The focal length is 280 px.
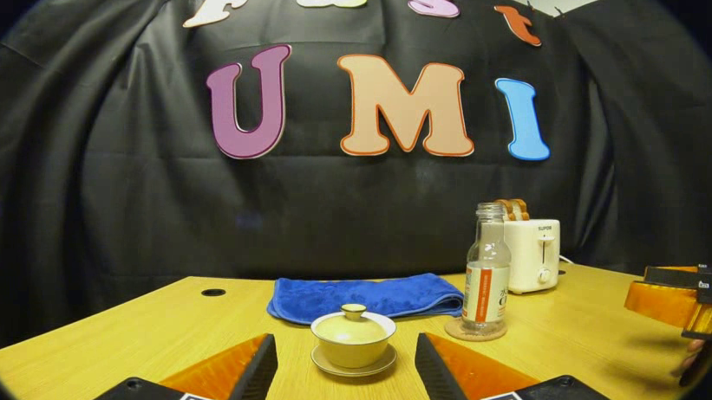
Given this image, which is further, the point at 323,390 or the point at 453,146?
the point at 453,146

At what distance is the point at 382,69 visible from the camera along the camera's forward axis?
2.161ft

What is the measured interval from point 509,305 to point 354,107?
0.593 m

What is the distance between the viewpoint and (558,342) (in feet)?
0.779

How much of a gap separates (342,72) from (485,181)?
1.607 ft

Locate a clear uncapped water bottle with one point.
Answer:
(486,273)

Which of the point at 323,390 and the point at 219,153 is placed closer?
the point at 323,390

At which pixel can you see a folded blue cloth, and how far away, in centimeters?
(365, 296), 44.0 centimeters

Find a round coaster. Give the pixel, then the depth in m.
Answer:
(475, 330), 0.306 m

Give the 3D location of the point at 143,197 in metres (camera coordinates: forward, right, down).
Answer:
(0.561, -0.537, -0.018)

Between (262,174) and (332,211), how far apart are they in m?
0.199

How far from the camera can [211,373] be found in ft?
0.283

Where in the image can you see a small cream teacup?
[353,344]

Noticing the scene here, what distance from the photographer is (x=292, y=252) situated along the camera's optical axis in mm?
668

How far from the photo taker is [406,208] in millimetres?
674

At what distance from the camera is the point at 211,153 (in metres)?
0.640

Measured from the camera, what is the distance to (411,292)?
464mm

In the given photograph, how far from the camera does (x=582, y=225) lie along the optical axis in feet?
2.285

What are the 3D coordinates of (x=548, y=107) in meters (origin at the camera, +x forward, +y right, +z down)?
(0.701, 0.619, -0.353)

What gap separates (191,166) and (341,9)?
26.91 inches

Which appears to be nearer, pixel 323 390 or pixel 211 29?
pixel 323 390
